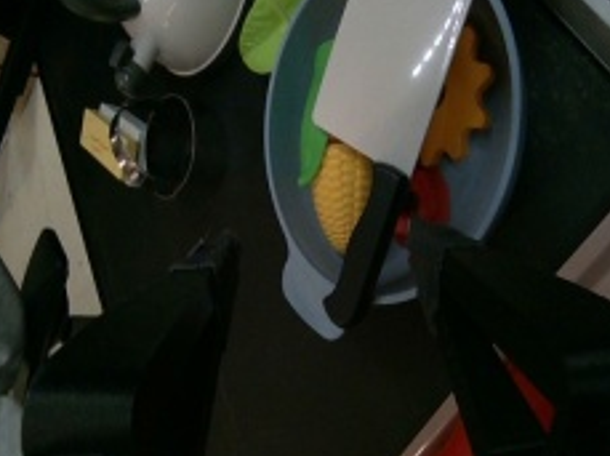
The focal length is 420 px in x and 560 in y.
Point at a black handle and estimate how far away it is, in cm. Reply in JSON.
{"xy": [371, 260], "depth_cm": 16.7}
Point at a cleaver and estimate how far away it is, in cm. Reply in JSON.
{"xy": [419, 1], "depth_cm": 16.5}
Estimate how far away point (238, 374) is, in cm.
29.1
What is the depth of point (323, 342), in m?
0.251
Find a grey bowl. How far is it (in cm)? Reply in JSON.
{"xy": [302, 254], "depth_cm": 19.5}
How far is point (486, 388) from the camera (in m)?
0.109
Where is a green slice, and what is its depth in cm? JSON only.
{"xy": [286, 1], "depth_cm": 22.5}
